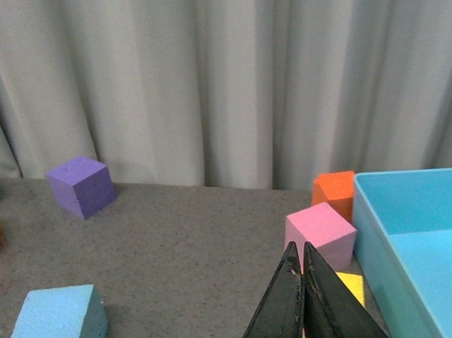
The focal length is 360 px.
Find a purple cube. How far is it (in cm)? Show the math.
Pixel: (81, 183)
Endpoints: (56, 200), (109, 174)
Size in pixels = √((109 - 56)² + (200 - 174)²) = 59 px
Physical size ≈ 8.4 cm
Distance = focal length · physical size / size in pixels = 360 · 8.4 / 59 = 51.3 cm
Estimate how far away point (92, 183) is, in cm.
50.7
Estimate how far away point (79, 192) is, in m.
0.489
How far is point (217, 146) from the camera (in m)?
0.581
